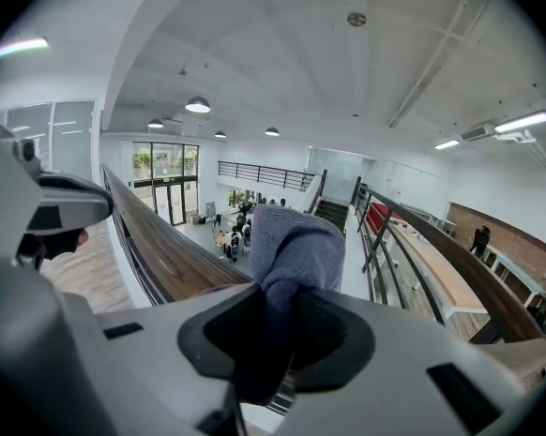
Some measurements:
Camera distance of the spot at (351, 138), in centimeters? That's 461 centimeters.
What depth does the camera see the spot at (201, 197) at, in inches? Its depth is about 316 inches.
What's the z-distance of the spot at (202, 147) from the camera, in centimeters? That's 701 centimeters.
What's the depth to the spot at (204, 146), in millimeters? It's roughly 7128 millimeters from the lens.
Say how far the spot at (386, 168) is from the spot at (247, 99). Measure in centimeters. I get 611 centimeters.
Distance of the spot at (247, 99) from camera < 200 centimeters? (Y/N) N.
